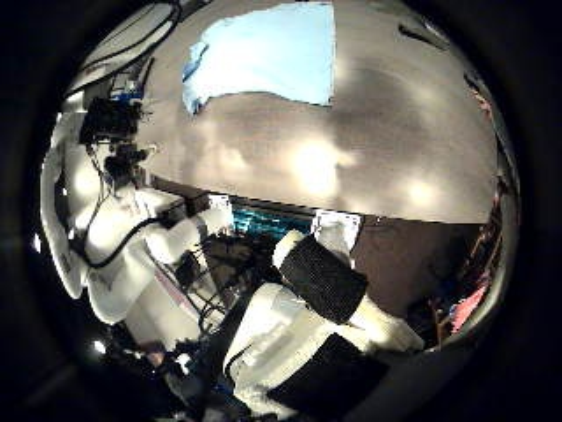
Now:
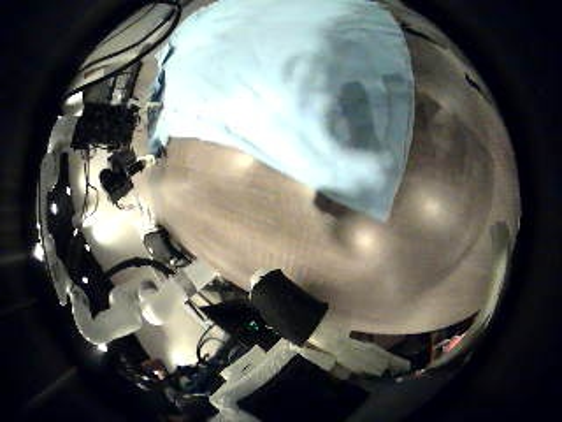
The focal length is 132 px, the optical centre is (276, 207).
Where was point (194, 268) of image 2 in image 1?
[207, 212]
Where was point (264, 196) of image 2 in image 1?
[279, 111]
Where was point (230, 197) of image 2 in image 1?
[258, 118]
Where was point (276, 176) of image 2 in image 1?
[285, 101]
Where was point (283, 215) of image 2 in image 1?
[289, 118]
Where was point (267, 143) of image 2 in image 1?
[281, 87]
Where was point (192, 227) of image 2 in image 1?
[218, 158]
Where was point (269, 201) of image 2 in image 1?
[281, 113]
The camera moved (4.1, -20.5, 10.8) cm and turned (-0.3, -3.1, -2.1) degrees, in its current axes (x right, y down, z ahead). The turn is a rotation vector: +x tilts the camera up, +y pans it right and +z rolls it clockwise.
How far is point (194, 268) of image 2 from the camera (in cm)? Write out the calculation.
Match in image 1: (207, 212)
Lens distortion: too large to triangulate
Depth by eye: about 39.1 cm
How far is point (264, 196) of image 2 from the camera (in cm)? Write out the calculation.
Match in image 1: (279, 111)
Lens distortion: too large to triangulate
Depth by eye: about 14.8 cm
